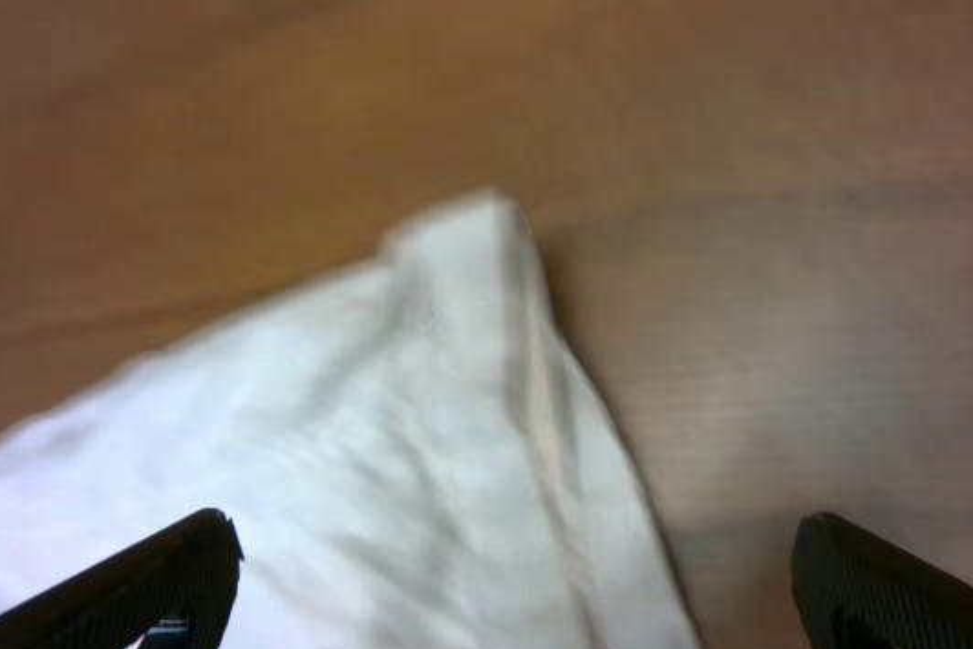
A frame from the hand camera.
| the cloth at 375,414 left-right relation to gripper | Left. |
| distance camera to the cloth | 0.22 m. |
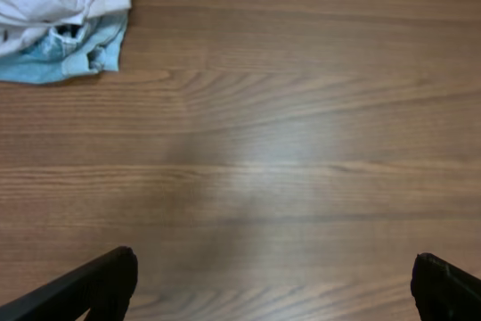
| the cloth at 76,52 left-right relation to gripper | Left. |
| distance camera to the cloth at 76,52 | 0.32 m. |
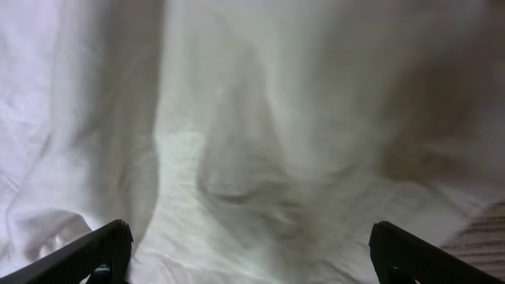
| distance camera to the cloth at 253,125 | 0.14 m. |
